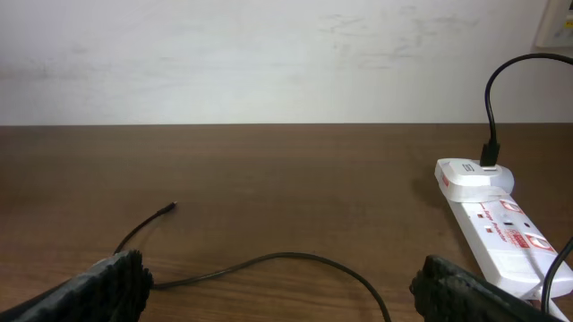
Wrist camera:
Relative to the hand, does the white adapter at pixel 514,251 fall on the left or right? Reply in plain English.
In this image, the white adapter at pixel 514,251 sits on the gripper's right.
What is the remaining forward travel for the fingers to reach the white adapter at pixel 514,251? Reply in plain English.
Along the tool axis, the white adapter at pixel 514,251 sits beyond the tool tip by 0.139 m.
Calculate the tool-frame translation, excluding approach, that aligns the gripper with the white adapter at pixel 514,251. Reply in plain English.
The in-plane displacement from the gripper axis to the white adapter at pixel 514,251 amounts to 0.215 m to the right and 0.119 m down.
